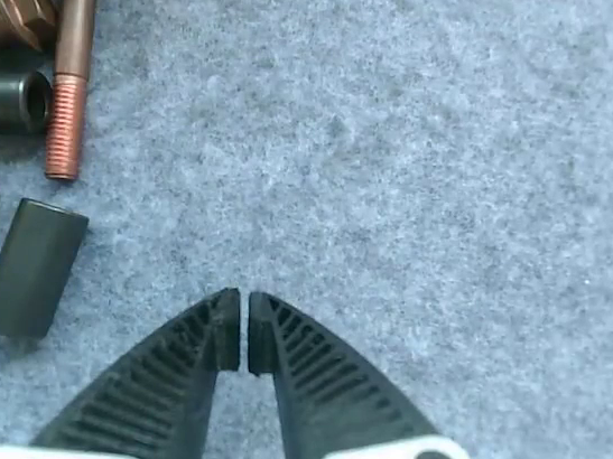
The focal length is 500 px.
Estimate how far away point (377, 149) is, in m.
0.150
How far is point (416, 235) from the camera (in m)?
0.147
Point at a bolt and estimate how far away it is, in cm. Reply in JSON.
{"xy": [72, 54], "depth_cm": 14.5}
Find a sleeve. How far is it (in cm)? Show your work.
Pixel: (34, 267)
Endpoints: (7, 336), (55, 208)
Size in the image = √((55 - 7)² + (336 - 208)²) = 137 px
Actual size ≈ 3.6 cm
Depth = focal length × actual size / size in the image = 500 × 3.6 / 137 = 13.1 cm
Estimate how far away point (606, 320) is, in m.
0.141
